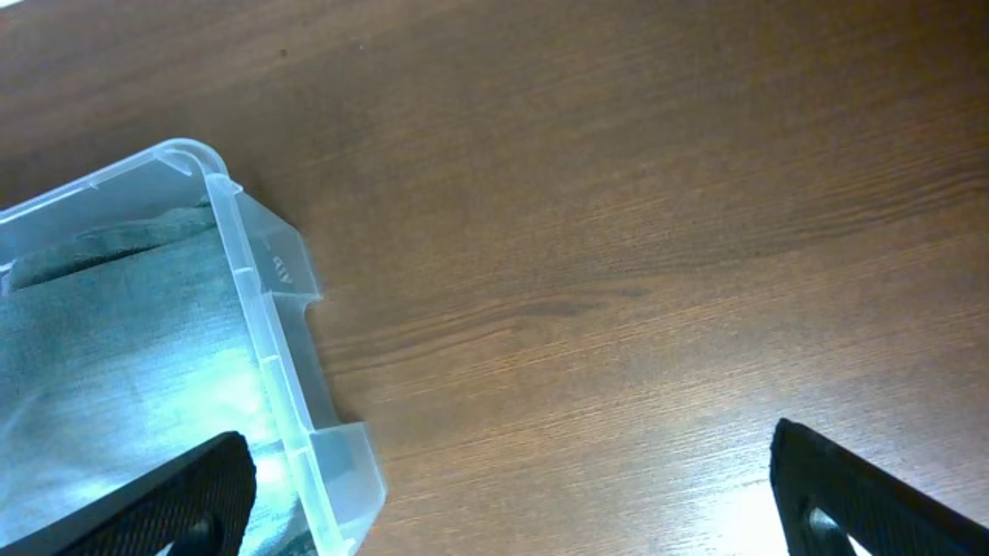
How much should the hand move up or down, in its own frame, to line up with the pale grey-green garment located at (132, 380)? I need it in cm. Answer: 15.8 cm down
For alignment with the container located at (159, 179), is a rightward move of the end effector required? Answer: no
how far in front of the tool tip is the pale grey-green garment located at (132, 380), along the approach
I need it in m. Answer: 0.237 m
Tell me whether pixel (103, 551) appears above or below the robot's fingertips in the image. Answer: below
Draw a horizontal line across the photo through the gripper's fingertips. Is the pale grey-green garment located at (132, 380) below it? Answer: no
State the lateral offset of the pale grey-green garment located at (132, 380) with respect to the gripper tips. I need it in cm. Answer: 27.4 cm to the left
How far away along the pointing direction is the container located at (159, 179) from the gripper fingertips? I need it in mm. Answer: 229 mm
